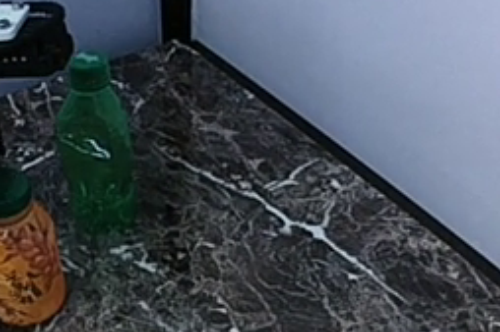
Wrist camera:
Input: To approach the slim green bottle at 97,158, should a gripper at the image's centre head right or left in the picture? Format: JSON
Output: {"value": "left"}
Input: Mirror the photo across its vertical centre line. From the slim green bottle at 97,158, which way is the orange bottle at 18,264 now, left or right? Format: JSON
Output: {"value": "right"}
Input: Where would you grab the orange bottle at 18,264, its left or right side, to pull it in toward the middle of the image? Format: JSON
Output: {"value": "right"}
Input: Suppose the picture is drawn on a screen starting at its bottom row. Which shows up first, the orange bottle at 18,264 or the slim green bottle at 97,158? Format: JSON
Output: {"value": "the orange bottle"}
